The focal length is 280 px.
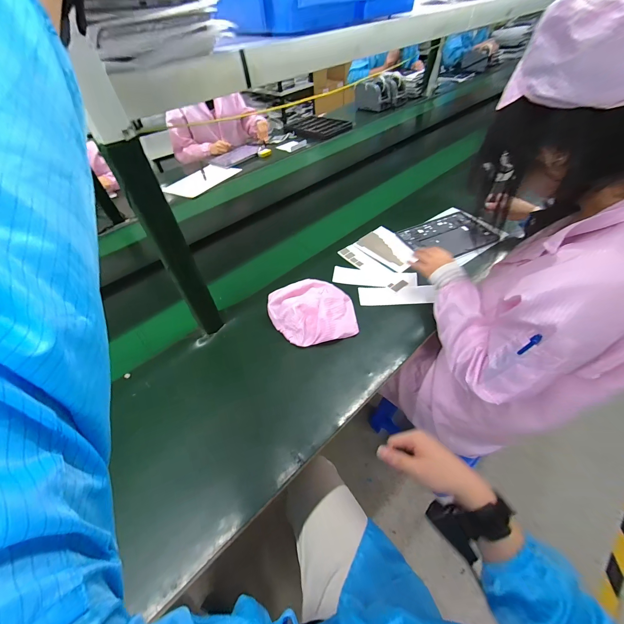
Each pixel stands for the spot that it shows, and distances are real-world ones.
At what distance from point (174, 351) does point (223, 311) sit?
0.454 ft

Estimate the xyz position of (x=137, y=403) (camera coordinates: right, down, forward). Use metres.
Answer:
(-0.323, 0.169, 0.522)

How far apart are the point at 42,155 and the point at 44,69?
2.53 inches

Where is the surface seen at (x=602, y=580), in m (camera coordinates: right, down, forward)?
(0.899, 0.834, 0.875)

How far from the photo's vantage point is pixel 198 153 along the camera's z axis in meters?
1.497

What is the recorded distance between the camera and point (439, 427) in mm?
713

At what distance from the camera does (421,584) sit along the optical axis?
0.512 m

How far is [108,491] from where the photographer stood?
15.2 cm

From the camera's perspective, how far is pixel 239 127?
5.459ft

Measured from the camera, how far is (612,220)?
1.304 ft

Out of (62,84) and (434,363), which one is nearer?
(62,84)

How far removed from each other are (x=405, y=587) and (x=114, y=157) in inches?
31.78

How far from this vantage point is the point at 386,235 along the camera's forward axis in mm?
869

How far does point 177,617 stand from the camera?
13.6cm

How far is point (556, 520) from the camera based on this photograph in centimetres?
93.3

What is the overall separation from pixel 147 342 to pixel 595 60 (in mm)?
883

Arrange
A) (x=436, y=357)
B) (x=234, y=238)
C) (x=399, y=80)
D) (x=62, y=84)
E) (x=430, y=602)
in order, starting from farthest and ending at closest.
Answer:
(x=399, y=80) → (x=234, y=238) → (x=436, y=357) → (x=430, y=602) → (x=62, y=84)

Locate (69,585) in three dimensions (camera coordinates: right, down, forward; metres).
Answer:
(-0.090, 0.101, 0.105)

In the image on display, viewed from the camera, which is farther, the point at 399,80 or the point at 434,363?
the point at 399,80

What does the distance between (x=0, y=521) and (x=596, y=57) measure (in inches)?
23.67

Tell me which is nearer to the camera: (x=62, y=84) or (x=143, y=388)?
(x=62, y=84)

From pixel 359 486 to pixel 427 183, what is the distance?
1117 millimetres

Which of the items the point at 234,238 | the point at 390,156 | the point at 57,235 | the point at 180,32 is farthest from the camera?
the point at 390,156
